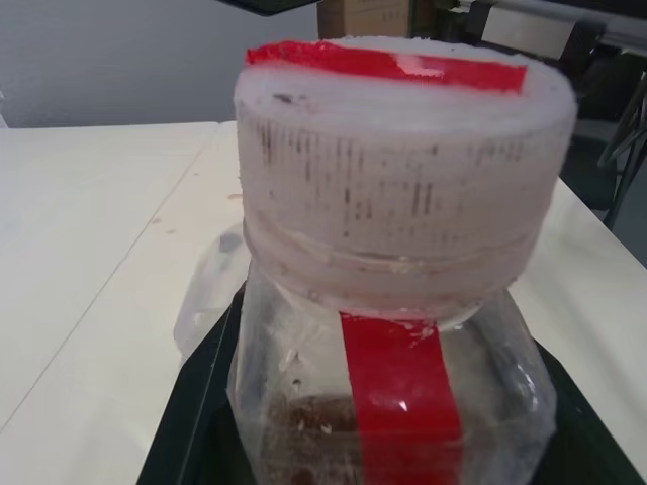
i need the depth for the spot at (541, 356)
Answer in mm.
70 mm

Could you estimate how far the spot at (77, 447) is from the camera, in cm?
20.0 cm

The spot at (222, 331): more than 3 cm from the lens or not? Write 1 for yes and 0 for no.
1

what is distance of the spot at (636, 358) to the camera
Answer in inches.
8.8 in

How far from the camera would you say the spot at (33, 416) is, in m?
0.215 m

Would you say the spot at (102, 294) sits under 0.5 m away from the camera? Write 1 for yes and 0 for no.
1

